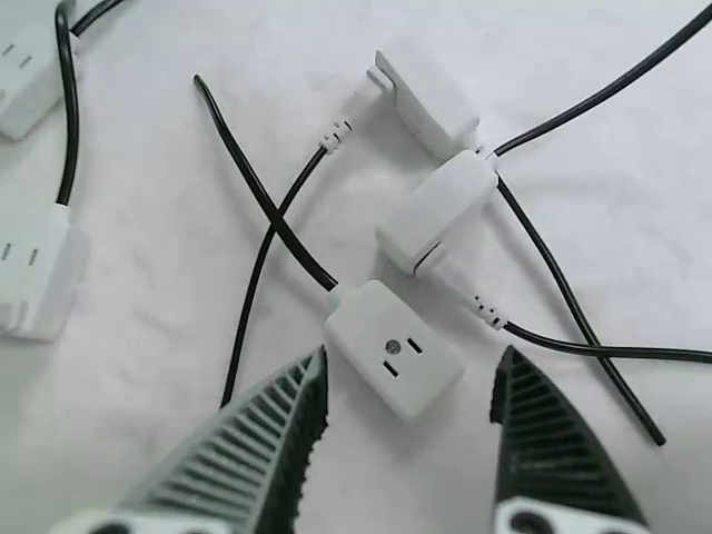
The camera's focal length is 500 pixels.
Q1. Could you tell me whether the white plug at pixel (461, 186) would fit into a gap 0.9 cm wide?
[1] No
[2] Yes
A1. 1

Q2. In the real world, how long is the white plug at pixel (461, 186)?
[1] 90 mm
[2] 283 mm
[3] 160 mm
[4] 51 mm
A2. 4

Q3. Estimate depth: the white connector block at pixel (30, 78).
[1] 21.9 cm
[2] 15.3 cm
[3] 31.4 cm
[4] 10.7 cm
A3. 1

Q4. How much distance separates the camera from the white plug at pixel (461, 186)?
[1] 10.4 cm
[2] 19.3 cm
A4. 2

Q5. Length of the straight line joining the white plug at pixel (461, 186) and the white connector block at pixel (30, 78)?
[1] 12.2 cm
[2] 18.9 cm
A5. 2

